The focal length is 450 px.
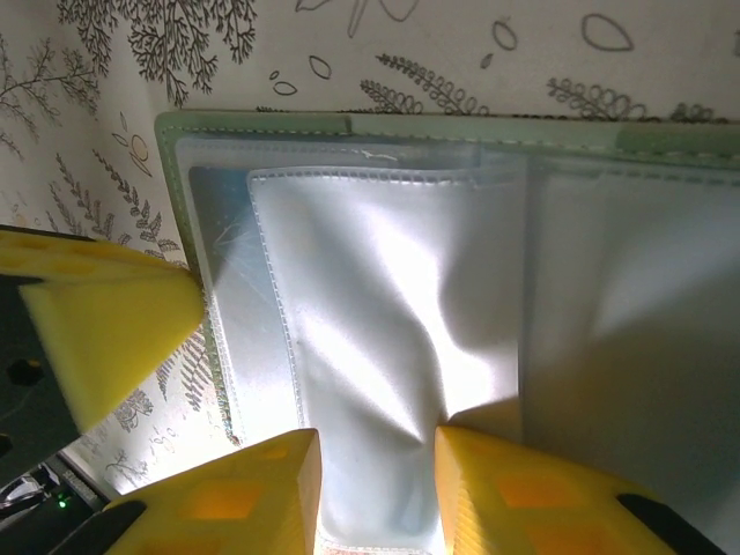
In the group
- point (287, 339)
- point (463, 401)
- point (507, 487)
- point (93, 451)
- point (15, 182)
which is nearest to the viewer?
point (507, 487)

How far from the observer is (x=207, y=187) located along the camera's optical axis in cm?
10.7

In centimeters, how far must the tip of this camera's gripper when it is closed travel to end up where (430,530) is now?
3.3

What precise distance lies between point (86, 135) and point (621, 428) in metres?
0.16

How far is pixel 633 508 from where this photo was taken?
6.0 cm

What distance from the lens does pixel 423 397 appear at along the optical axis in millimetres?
93

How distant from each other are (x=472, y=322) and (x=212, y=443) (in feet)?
0.46

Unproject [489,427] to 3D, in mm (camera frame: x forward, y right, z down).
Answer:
(88, 23, 29)

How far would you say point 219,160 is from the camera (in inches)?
3.95

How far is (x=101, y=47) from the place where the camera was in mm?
119

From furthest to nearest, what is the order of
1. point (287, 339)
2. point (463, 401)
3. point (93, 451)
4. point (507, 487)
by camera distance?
point (93, 451), point (287, 339), point (463, 401), point (507, 487)

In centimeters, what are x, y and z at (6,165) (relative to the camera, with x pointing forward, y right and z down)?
(19.1, -15.7, -4.8)

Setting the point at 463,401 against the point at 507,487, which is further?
the point at 463,401

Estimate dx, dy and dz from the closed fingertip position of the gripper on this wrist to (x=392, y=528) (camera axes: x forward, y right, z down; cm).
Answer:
(2.2, 0.4, 2.9)

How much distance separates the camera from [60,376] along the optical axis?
3.68 inches

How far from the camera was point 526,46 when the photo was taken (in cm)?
6.2

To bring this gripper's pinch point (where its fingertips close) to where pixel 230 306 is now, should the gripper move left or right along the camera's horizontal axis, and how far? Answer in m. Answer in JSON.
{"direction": "left", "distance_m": 0.039}

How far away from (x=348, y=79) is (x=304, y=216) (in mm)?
27

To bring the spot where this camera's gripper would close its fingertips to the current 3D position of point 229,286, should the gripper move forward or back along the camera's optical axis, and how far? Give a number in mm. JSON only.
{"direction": "forward", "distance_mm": 24}

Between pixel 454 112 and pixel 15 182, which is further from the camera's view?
pixel 15 182

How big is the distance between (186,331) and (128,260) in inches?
0.96

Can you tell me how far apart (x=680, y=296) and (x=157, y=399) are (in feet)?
0.65

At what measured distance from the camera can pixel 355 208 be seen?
8.3 centimetres

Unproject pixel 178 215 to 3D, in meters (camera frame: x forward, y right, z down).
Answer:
(0.126, -0.054, -0.017)

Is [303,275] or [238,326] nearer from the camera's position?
[303,275]

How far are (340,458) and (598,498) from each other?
0.223 feet

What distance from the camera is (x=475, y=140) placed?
69 millimetres
